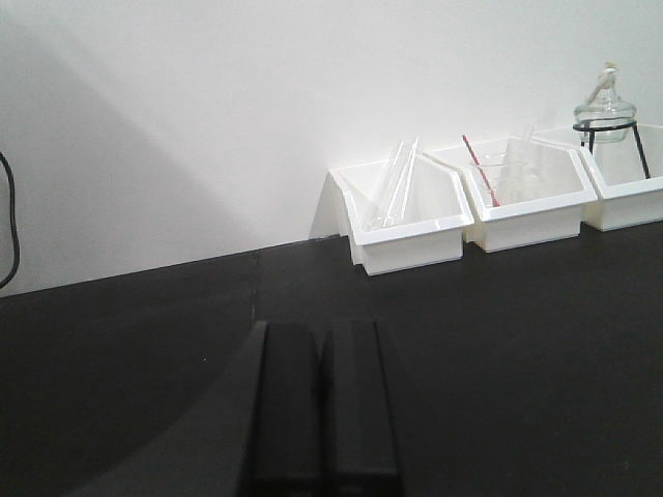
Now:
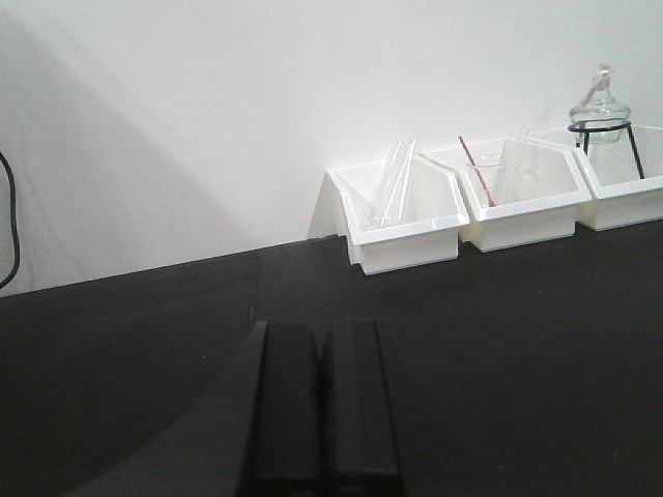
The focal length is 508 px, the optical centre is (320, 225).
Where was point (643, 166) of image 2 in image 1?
[649, 165]
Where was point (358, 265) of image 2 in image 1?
[361, 266]
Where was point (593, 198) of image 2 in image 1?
[598, 198]
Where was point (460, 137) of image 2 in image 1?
[464, 136]
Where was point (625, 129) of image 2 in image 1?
[630, 128]
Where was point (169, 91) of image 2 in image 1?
[170, 90]
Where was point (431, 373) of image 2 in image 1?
[435, 376]
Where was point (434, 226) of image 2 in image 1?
[438, 226]
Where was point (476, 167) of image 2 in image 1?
[479, 166]
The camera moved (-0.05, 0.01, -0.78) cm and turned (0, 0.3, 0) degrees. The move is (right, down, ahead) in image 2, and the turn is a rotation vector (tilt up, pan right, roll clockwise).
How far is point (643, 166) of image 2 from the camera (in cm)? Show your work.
Match in image 1: (649, 165)
Lens distortion: small
Corrected for the turn = (649, 165) rotated by (0, -0.3, 0) degrees = (645, 165)
Disparity in x = 645 - 643 = 2 px, too small to triangulate
Estimated depth: about 76.0 cm
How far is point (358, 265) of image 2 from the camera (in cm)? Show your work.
Match in image 1: (361, 266)
Lens distortion: small
Corrected for the turn = (361, 266) rotated by (0, -0.3, 0) degrees = (358, 266)
Disparity in y = 266 - 265 = 1 px, too small to triangulate
Estimated depth: about 71.6 cm
